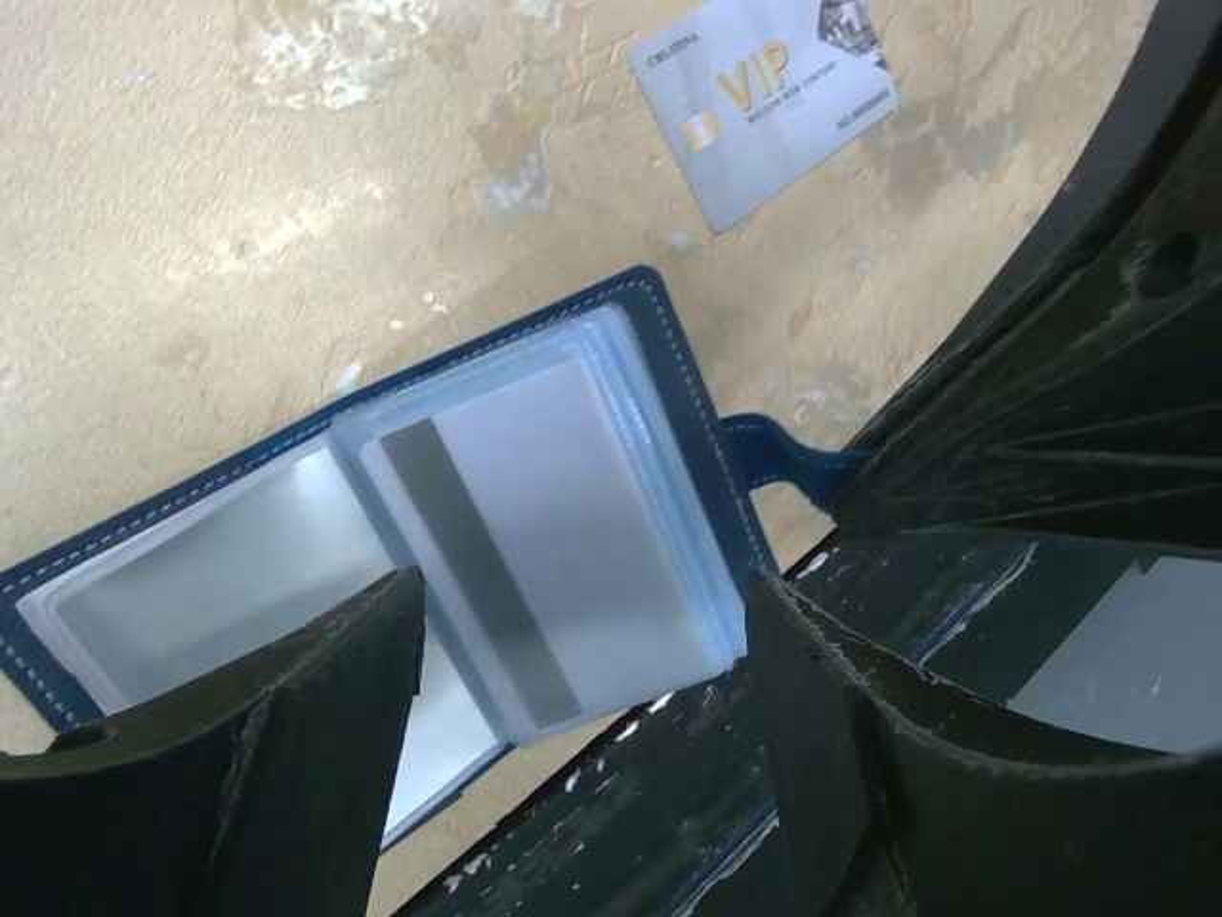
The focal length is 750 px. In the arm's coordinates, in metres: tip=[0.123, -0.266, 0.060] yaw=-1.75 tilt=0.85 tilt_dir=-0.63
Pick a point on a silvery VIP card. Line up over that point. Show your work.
Silvery VIP card: pixel (760, 86)
Spot straight below the gripper: (537, 561)
Offset right in the picture: about 0.077 m
Offset up in the picture: about 0.126 m
Picture right, in the arm's axes = (cos(yaw), sin(yaw)) = (cos(-1.75), sin(-1.75)) = (-0.178, -0.984)
Picture up, in the arm's axes = (-sin(yaw), cos(yaw)) = (0.984, -0.178)
Move = offset right * picture right + offset up * picture up = 0.077 * (-0.178, -0.984) + 0.126 * (0.984, -0.178) = (0.110, -0.098) m
New position = tip + move = (0.123, -0.266) + (0.110, -0.098) = (0.233, -0.364) m
Distance to move = sqrt(0.110^2 + (-0.098)^2) = 0.147 m
Lined up before moving (within 0.02 m)? 0.147 >= 0.02, so no
